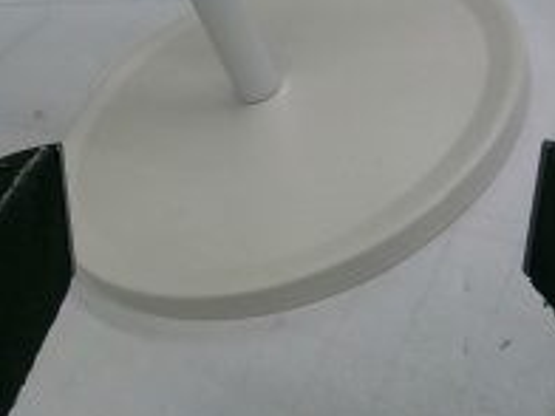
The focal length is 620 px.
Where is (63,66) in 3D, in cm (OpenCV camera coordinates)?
(-13.7, -9.1, 37.9)

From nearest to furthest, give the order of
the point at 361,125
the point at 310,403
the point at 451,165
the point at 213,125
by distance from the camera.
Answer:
1. the point at 310,403
2. the point at 451,165
3. the point at 361,125
4. the point at 213,125

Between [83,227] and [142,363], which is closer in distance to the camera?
[142,363]

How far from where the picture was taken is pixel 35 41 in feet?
1.392

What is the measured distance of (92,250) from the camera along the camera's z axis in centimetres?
22.6

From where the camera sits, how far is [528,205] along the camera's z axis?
18.8 cm

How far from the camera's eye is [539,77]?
221 millimetres

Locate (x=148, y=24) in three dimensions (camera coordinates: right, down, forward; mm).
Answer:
(-81, -115, 372)

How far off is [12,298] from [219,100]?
7.58 inches

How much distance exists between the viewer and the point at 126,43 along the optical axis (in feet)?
1.201

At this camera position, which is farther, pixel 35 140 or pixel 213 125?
pixel 35 140

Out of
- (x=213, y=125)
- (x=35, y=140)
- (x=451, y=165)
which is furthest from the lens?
(x=35, y=140)

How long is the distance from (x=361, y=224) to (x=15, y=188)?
0.123 m

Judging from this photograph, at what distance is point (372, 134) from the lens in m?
0.214

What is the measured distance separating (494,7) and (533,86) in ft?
0.125

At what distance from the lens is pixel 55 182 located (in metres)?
0.094

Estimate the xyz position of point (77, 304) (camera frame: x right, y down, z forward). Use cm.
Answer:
(-7.4, 3.6, 22.7)

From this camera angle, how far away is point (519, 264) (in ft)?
0.579

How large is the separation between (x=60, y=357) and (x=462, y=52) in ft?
0.592

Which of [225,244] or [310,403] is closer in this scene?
[310,403]

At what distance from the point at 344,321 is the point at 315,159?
0.192 feet

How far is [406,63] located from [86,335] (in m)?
0.154

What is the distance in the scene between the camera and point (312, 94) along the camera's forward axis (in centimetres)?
24.0
